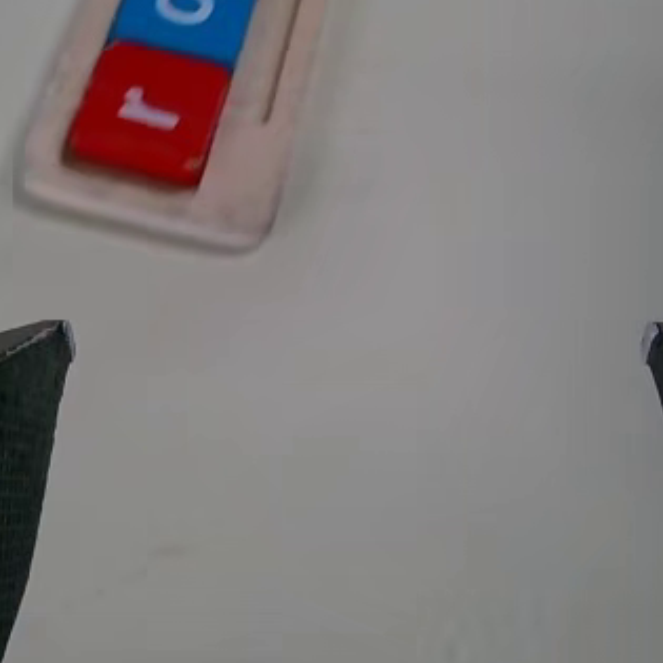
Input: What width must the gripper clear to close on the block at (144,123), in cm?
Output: 3.0 centimetres
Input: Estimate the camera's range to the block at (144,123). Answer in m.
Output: 0.191 metres
